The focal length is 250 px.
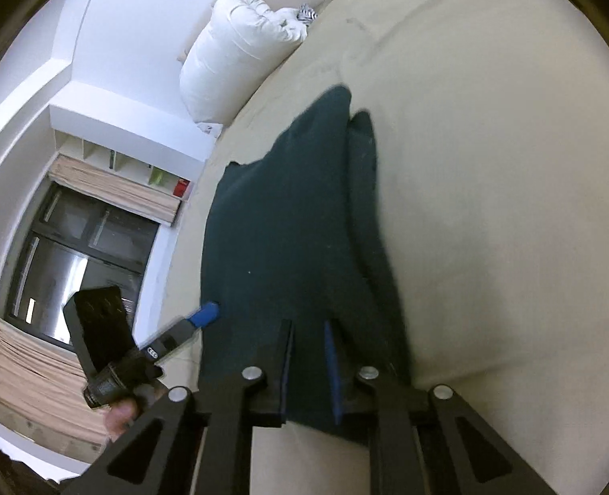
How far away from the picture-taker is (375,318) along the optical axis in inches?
4.72

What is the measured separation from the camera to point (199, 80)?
3.020ft

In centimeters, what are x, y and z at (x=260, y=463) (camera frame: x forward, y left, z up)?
(15.2, 4.0, -18.7)

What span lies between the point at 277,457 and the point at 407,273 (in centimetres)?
16.9

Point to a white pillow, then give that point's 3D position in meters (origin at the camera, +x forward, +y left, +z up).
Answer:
(236,56), at (0.819, 0.300, 0.839)

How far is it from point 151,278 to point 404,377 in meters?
2.648

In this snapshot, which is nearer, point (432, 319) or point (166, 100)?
point (432, 319)

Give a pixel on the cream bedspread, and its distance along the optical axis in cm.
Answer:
(488,225), 9.4 cm

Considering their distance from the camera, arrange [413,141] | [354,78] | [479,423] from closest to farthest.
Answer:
[479,423], [413,141], [354,78]

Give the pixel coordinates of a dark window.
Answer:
(80, 257)

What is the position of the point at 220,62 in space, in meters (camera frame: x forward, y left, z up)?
(0.843, 0.379, 0.840)

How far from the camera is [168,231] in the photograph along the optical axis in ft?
7.918

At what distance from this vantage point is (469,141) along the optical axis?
11.5 cm

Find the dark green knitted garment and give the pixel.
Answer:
(284, 225)

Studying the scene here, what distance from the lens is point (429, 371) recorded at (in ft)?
0.305

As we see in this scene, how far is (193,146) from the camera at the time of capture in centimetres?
192.3

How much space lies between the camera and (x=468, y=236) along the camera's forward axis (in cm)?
10.0

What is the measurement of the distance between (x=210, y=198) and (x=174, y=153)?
62.07 inches

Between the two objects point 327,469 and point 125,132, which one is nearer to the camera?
point 327,469

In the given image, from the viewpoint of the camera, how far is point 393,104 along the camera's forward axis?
0.186 meters

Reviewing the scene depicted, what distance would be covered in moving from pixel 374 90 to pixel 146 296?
259.6 cm
